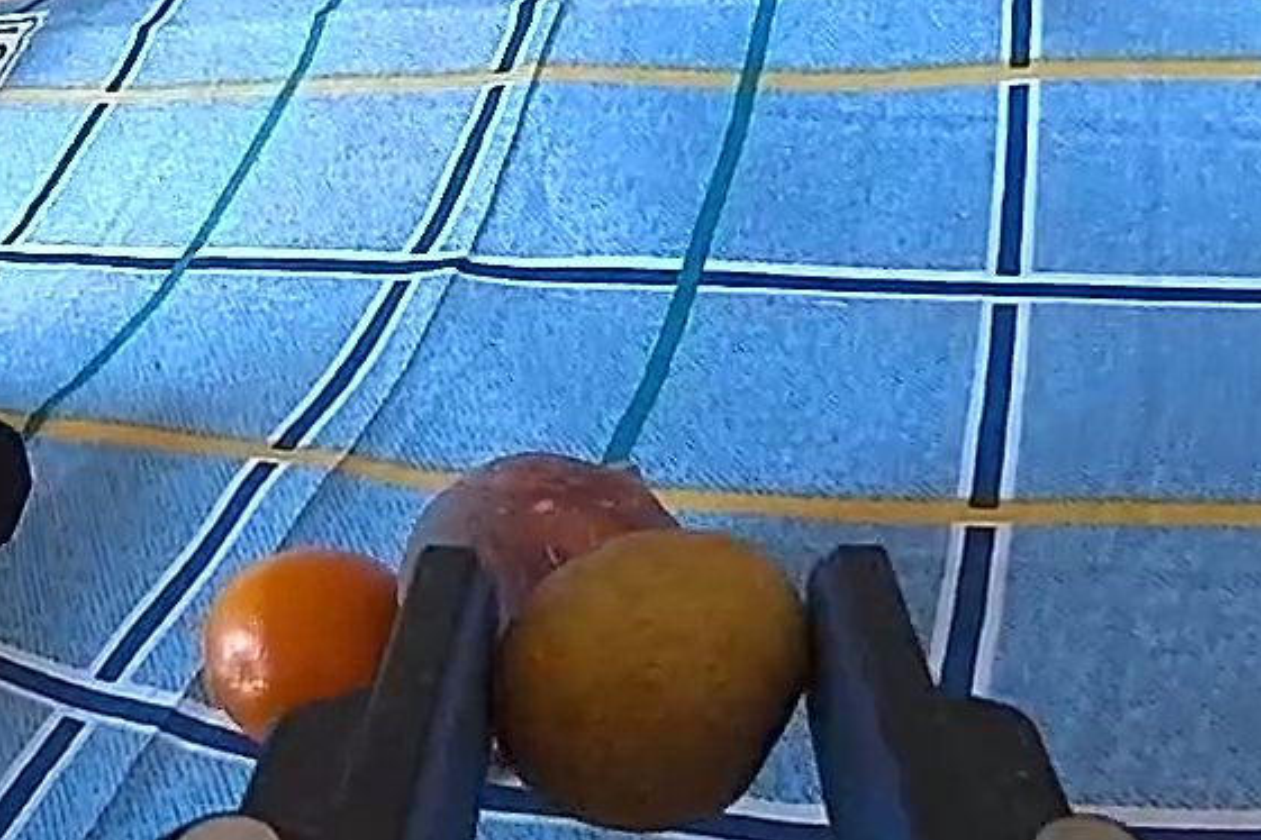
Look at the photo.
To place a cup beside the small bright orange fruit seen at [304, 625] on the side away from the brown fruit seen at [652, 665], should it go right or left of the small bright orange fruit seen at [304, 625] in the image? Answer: Left
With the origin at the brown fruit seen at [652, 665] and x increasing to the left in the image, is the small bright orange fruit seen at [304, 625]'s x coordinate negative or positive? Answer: Positive
